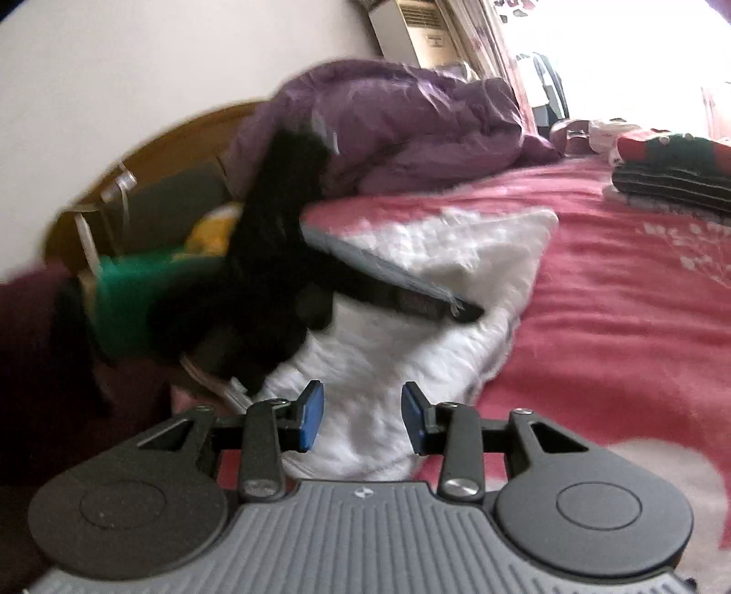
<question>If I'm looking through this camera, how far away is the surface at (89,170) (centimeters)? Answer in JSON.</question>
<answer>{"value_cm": 110.4}</answer>
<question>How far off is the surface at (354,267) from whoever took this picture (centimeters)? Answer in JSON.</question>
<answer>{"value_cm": 16.6}</answer>
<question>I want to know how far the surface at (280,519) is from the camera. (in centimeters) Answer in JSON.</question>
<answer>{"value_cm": 4.8}</answer>
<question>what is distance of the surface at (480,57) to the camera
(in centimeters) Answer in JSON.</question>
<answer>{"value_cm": 169.9}</answer>
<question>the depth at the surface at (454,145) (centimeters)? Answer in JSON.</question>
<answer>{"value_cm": 75.3}</answer>
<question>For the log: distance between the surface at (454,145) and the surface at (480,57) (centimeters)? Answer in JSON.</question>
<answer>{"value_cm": 167.6}</answer>
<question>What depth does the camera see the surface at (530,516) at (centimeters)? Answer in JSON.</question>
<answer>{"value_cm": 4.5}</answer>
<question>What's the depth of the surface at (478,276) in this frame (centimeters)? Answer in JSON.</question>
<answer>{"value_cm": 27.0}</answer>
